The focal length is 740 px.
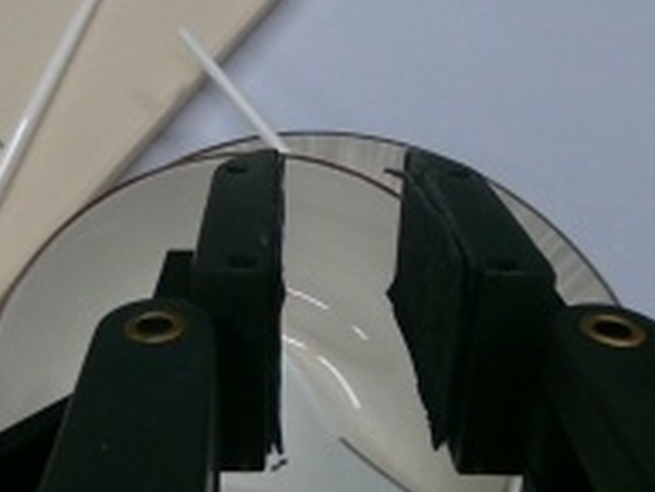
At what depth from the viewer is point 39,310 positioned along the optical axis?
170 millimetres

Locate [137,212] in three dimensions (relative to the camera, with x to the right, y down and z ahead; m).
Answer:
(-0.048, -0.009, 0.184)

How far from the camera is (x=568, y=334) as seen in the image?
74mm

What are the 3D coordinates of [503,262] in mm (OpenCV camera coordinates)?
(18, 2, 80)

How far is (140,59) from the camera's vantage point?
0.290 m

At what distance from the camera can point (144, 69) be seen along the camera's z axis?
0.287 metres

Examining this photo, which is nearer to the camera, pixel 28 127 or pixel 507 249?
pixel 507 249

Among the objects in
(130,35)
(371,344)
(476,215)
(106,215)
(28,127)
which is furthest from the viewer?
(130,35)

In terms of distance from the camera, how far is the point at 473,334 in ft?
0.261

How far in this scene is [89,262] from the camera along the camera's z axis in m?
0.181

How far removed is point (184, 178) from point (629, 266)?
0.168 meters

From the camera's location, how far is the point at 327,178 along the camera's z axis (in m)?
0.187

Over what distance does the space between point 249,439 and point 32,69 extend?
0.247m

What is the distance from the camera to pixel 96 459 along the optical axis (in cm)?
5.6

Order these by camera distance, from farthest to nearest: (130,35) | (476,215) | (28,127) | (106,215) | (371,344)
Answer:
1. (130,35)
2. (28,127)
3. (371,344)
4. (106,215)
5. (476,215)

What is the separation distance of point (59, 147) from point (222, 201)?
20.0 cm

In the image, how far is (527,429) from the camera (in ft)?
0.271

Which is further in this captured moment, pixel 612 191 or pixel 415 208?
pixel 612 191

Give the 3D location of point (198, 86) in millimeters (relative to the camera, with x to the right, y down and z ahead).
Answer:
(-51, -63, 284)

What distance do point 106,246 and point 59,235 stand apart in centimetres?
1.3

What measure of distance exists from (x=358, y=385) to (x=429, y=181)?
14.8 cm

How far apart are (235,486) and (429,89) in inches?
6.71

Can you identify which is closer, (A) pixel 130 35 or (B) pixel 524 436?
(B) pixel 524 436
